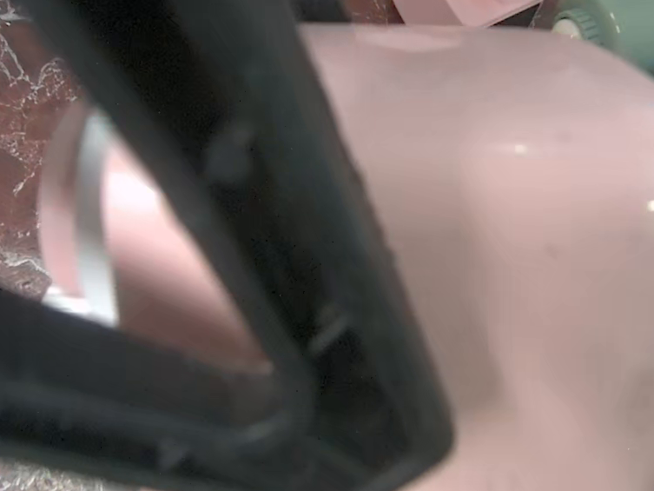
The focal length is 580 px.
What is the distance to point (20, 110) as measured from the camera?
35.1cm

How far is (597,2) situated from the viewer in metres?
0.28

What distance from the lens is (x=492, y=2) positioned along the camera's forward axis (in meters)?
0.30

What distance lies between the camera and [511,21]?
0.31m

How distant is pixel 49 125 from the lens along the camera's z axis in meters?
0.35

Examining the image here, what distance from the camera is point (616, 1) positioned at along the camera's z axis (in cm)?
28.2

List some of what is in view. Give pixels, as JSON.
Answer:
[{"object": "pink pencil sharpener", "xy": [551, 246]}]

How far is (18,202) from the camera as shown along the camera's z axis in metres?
0.34
